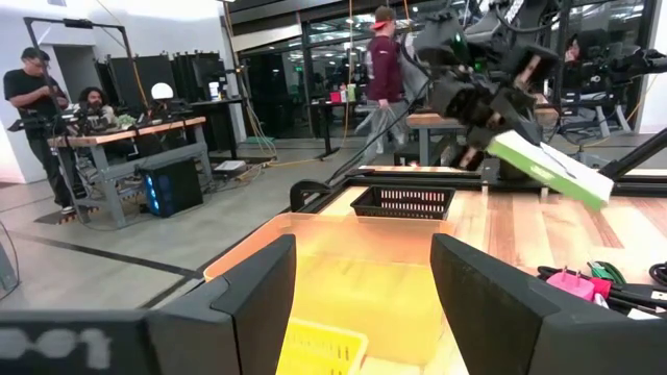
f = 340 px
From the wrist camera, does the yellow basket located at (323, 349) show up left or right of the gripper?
Left
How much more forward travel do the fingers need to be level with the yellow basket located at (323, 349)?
0.124 m
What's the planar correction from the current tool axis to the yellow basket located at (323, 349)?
Left: 0.021 m, down: 0.166 m
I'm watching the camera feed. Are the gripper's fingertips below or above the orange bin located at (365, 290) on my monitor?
Above
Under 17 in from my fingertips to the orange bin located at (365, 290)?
Yes
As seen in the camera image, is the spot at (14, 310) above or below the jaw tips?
Below
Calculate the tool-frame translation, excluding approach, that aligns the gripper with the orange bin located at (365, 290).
Right: 0.026 m, down: 0.204 m
